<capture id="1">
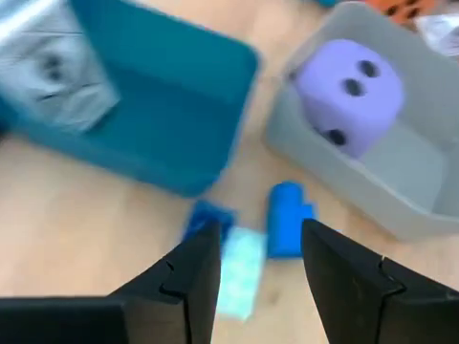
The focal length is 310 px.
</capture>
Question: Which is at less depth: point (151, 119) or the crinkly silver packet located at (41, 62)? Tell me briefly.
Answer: The crinkly silver packet located at (41, 62) is in front.

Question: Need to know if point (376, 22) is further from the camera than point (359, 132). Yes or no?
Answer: yes

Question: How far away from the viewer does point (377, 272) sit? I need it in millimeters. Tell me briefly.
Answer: Approximately 65 millimeters.

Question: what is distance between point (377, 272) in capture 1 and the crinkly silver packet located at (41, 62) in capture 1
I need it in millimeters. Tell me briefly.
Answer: Close to 229 millimeters.

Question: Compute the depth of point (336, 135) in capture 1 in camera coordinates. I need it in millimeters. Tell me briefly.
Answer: The camera is 237 millimeters from point (336, 135) in capture 1.

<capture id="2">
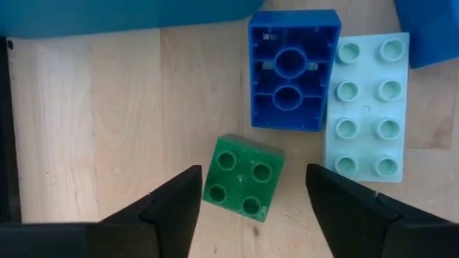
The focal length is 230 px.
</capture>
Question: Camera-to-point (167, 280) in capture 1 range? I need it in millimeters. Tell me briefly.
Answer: I'd say 63 millimeters.

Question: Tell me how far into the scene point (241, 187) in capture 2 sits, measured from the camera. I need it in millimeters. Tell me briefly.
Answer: Depth: 104 millimeters.

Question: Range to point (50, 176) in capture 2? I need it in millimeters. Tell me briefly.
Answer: It's about 154 millimeters away.

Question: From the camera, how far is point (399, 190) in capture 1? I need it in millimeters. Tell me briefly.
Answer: Its depth is about 302 millimeters.

